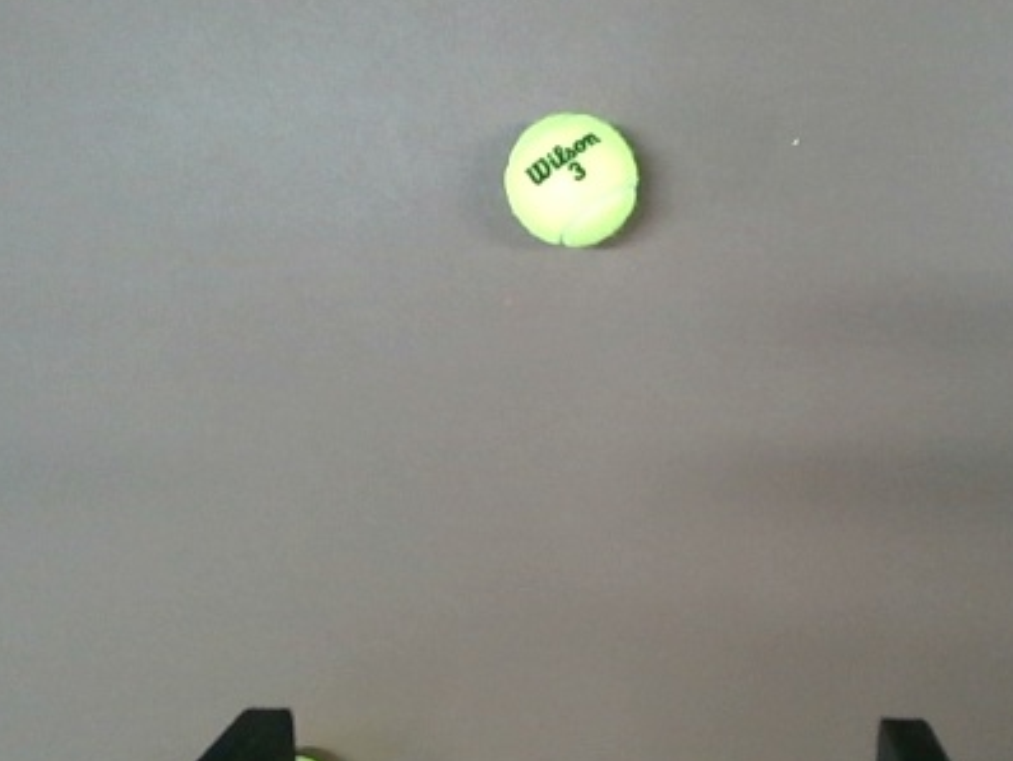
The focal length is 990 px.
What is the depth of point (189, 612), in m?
0.61
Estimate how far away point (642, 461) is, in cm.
58.2
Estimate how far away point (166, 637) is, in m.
0.61
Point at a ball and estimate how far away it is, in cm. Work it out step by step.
Location: (571, 171)
Endpoints: (563, 245), (579, 116)
Apparent size = √((579 − 563)² + (245 − 116)²) = 130 px
True size ≈ 6.5 cm
Depth = focal length × true size / apparent size = 990 × 6.5 / 130 = 49.5 cm
